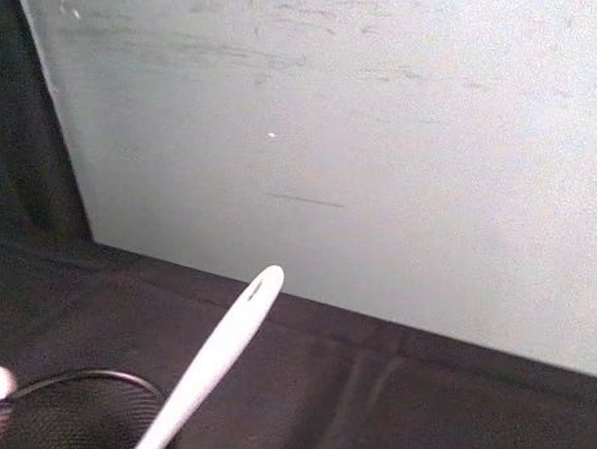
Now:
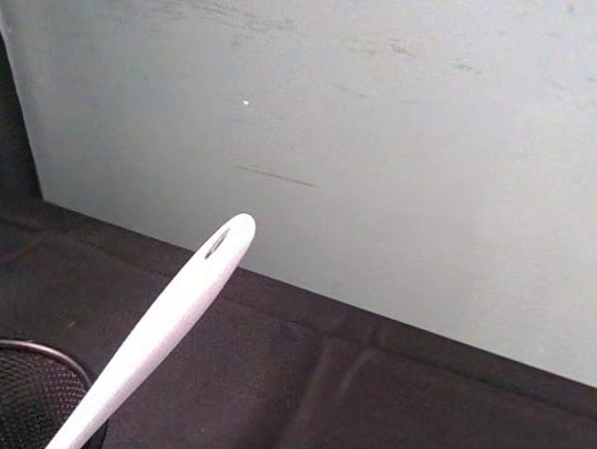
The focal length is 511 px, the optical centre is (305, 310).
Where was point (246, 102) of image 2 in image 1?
[272, 135]
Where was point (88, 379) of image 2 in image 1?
[161, 398]
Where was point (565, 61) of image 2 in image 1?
[569, 71]
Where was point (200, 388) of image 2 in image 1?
[248, 402]
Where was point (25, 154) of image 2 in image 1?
[74, 198]
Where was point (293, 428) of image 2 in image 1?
[332, 432]
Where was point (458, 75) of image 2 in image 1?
[467, 93]
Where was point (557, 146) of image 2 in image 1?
[570, 151]
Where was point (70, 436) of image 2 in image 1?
[151, 442]
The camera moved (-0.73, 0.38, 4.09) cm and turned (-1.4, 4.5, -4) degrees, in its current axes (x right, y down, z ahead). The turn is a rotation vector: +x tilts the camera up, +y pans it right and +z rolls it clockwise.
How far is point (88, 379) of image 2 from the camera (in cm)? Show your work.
Match in image 1: (161, 398)
Lens distortion: small
Corrected for the turn = (161, 398) rotated by (1.4, -4.5, 4) degrees = (112, 375)
Parallax in x = 112 - 88 = 24 px
Pixels from centre = 112 - 305 = -193 px
Depth = (focal length * move right - pixels from centre * move ahead) / parallax = (511 * (-0.73) - (-193) * 4.09) / 24 = (-373.03 - (-789.37)) / 24 = 416.34 / 24 = 17.3 cm
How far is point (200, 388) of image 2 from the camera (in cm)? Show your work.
Match in image 1: (248, 402)
Lens distortion: small
Corrected for the turn = (248, 402) rotated by (1.4, -4.5, 4) degrees = (201, 385)
Parallax in y = 385 - 388 = -3 px, too small to triangulate
Depth: about 31.6 cm
